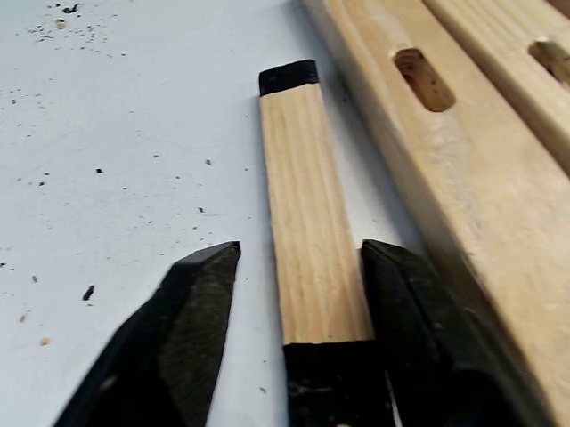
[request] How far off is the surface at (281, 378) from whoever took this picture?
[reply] 0.086m
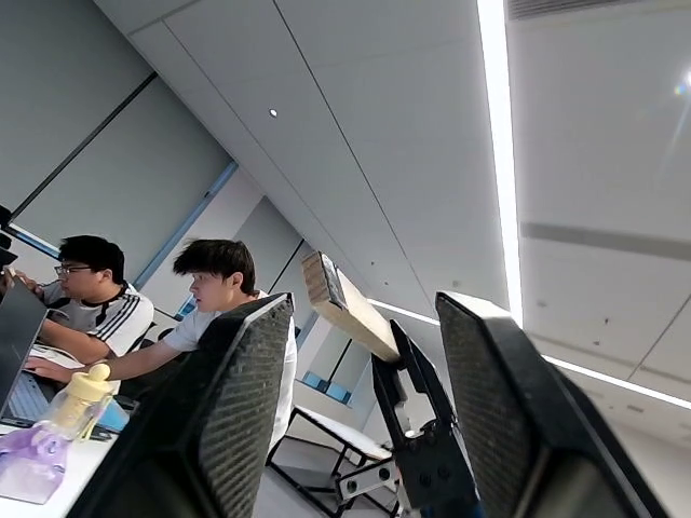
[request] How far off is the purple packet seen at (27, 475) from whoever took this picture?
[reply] 0.494m
